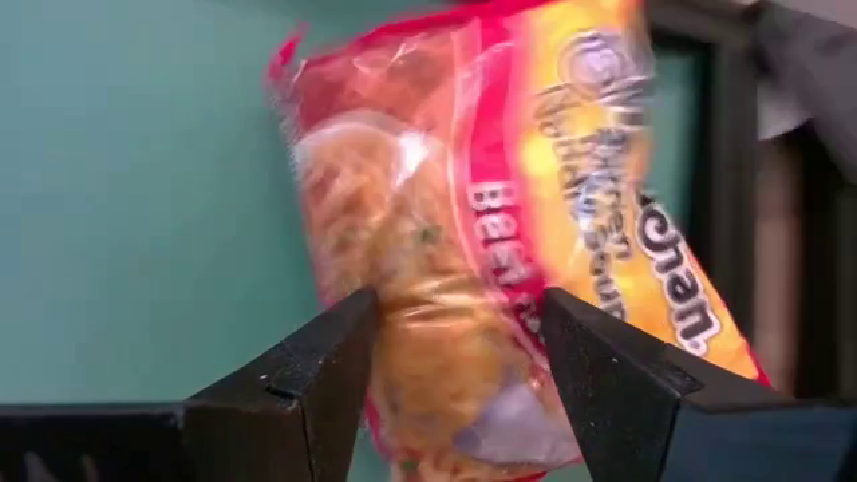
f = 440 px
Input: lateral offset of the packet at (455, 241) from the gripper fingers? In cm, please. Number only. Positive means right.
Output: -0.4
